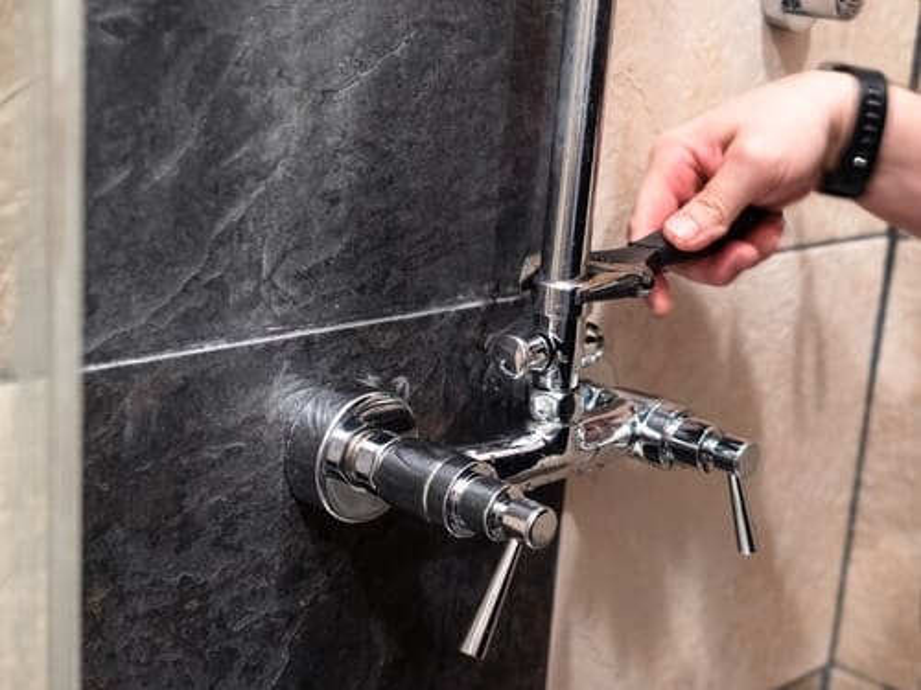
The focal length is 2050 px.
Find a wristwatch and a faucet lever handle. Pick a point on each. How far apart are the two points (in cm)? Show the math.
Wristwatch: at (861, 135), depth ≈ 104.9 cm
Faucet lever handle: at (492, 604), depth ≈ 90.2 cm
Offset across the image ≈ 29.3 cm
Depth offset = 104.9 - 90.2 = 14.7 cm
Straight-line distance = √(offset across the image² + depth offset²) = √(29.3² + 14.7²) = 32.8 cm
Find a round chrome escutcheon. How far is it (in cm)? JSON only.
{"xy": [339, 446], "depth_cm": 90.6}
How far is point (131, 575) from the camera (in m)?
0.872
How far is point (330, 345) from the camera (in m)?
0.922
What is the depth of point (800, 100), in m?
1.027
